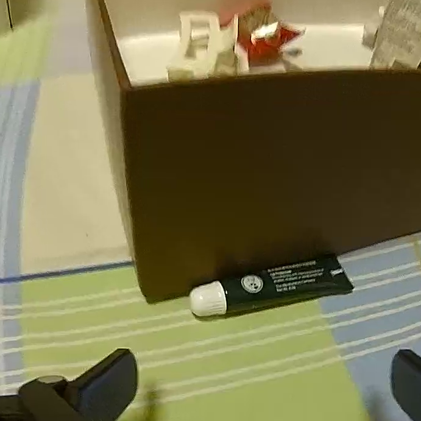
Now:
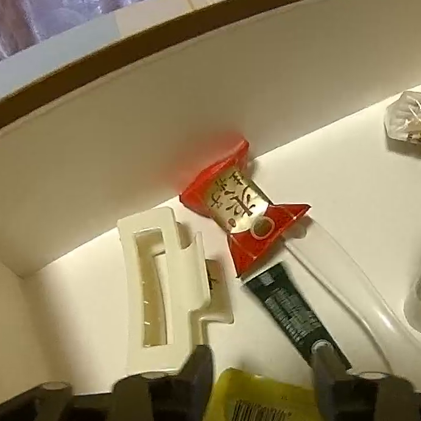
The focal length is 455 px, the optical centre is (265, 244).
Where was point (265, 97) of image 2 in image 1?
out of view
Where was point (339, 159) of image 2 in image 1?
[327, 39]
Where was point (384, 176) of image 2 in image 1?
[356, 54]
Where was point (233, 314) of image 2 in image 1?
hidden
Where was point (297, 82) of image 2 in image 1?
out of view
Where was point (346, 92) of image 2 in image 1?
[341, 4]
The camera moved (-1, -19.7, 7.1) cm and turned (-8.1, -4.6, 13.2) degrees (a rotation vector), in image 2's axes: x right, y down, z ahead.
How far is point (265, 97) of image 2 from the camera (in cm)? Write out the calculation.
In image 1: out of view, so can't triangulate
Depth by eye ~ 23.7 cm
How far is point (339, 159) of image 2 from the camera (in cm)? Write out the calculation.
In image 1: (327, 39)
Lens distortion: too large to triangulate
Depth by eye ~ 27.6 cm
